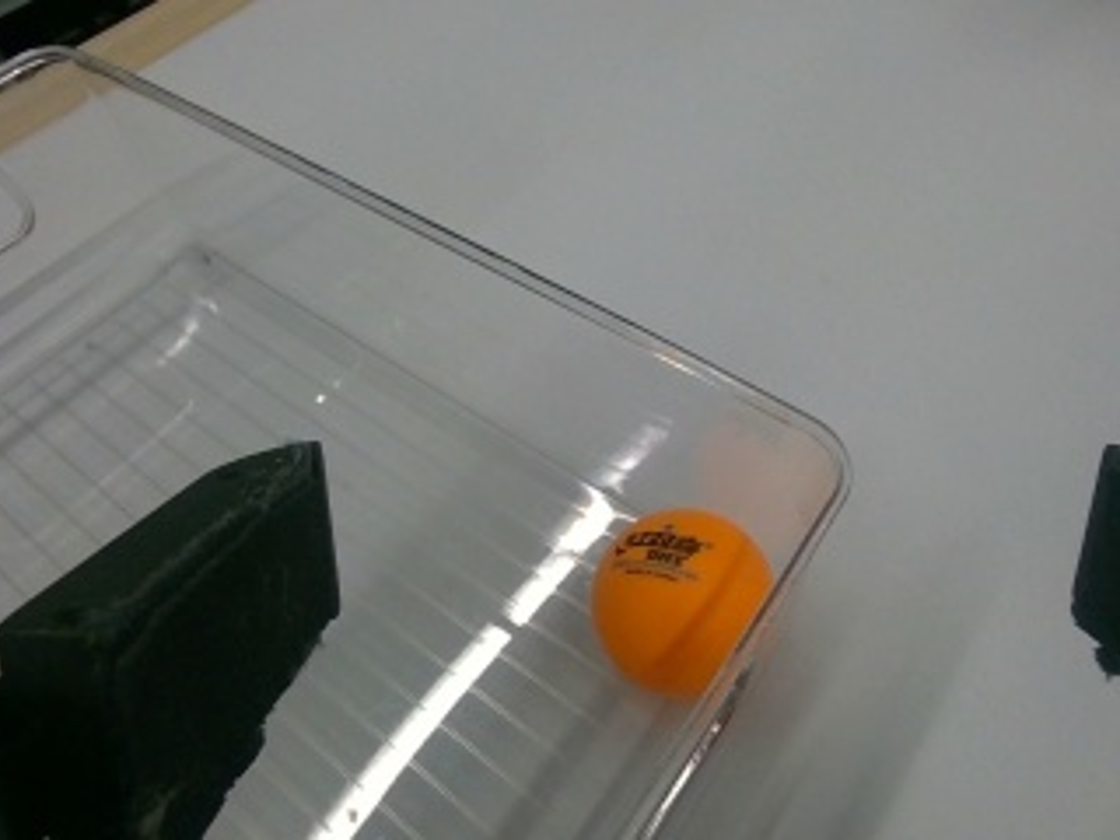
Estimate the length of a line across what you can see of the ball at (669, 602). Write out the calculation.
Real size ~ 3.8 cm
Opposite edges: (622, 671), (727, 518)
Apparent size = sqrt((727 - 622)**2 + (671 - 518)**2) = 186 px
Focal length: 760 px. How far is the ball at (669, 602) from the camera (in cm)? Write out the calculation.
Depth = focal length * real size / apparent size = 760 * 3.8 / 186 = 15.5 cm
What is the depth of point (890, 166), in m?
0.28
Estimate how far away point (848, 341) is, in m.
0.24
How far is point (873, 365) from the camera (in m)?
0.24
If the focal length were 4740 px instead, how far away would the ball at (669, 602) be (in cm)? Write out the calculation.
Depth = focal length * real size / apparent size = 4740 * 3.8 / 186 = 96.8 cm
